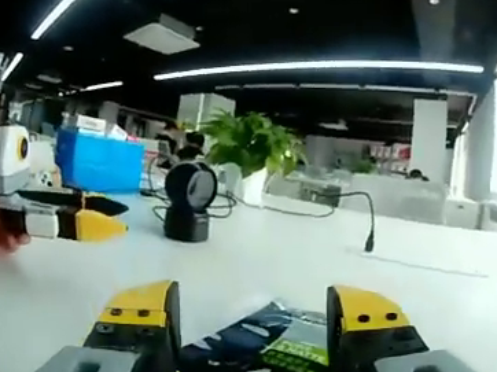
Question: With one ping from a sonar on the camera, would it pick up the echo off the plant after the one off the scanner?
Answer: Yes.

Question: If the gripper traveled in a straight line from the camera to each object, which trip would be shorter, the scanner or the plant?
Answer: The scanner.

